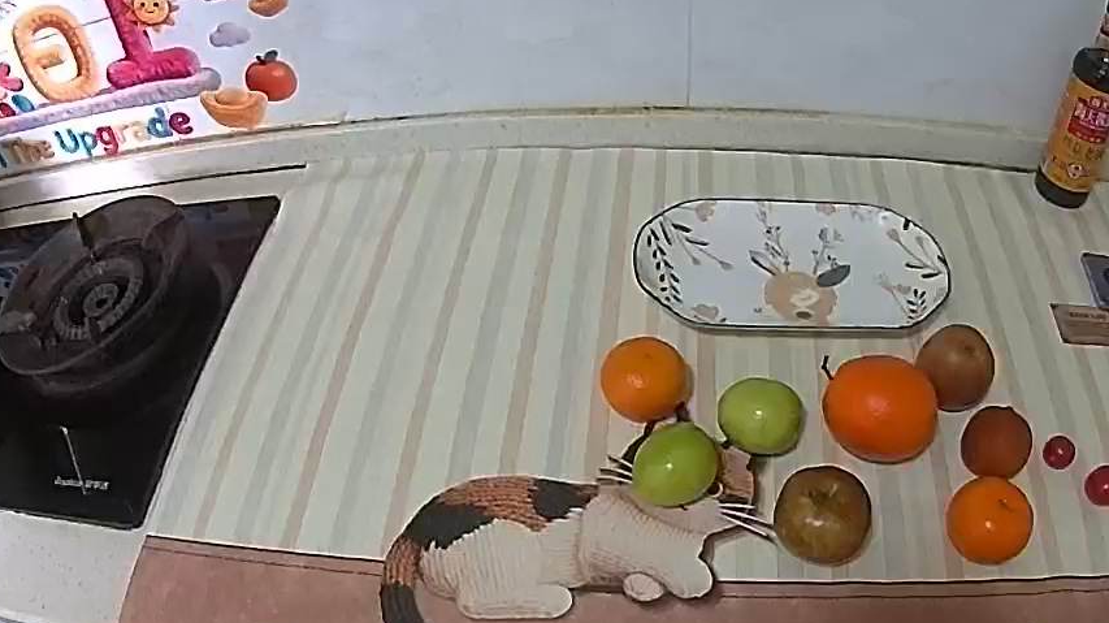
Input: Estimate the physical length of the empty oval patterned plate from the picture. Give it in millimetres. Roughly is fine.
Output: 282 mm.
Input: The empty oval patterned plate at (x=789, y=264) is how far from the gas stove at (x=33, y=349) in millimetres? Roughly is fine.
Output: About 735 mm.
Input: Checking: how far is the empty oval patterned plate from my camera right now in millimetres? Roughly is fine.
Output: About 682 mm.
